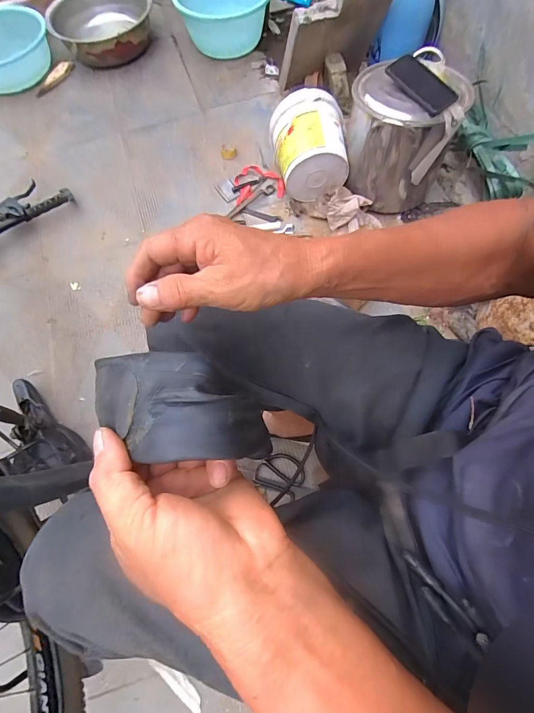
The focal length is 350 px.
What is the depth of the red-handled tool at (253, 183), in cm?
108.7
